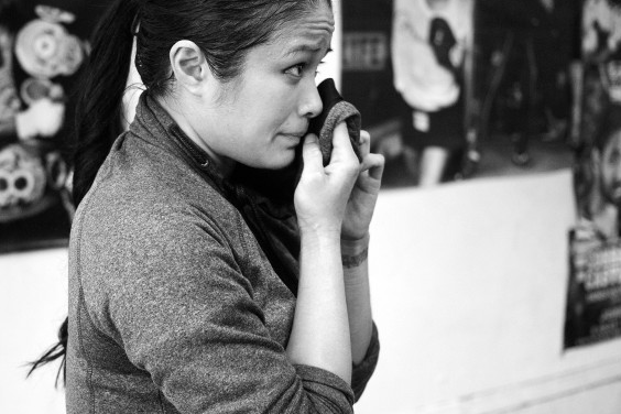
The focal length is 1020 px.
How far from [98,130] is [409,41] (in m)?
1.69

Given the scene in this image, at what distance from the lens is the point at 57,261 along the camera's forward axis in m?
2.39

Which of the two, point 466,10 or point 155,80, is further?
point 466,10

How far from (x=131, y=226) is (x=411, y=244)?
2.02 meters

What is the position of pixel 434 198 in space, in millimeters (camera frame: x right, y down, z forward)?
(377, -26, 3147)

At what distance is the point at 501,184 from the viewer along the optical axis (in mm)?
3335

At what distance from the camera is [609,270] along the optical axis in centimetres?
373

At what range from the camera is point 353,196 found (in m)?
1.47

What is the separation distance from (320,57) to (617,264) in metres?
2.69

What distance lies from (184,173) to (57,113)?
1.15 meters

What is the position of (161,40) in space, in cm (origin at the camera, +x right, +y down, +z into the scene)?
(-19, -22, 131)

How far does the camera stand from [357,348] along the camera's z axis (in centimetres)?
151

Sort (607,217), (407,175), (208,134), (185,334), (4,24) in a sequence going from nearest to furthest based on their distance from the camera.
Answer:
(185,334), (208,134), (4,24), (407,175), (607,217)

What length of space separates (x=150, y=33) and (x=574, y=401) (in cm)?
278

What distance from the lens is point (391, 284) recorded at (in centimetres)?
308

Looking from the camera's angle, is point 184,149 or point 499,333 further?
point 499,333

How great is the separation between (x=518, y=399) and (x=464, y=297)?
0.46 metres

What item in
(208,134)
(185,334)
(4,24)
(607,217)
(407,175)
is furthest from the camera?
(607,217)

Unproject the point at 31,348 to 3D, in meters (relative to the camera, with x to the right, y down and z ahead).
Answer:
(-0.66, 0.33, 2.37)

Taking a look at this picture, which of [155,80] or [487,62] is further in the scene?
[487,62]

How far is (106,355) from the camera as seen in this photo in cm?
122

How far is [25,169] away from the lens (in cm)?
228

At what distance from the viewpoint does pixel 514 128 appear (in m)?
3.32
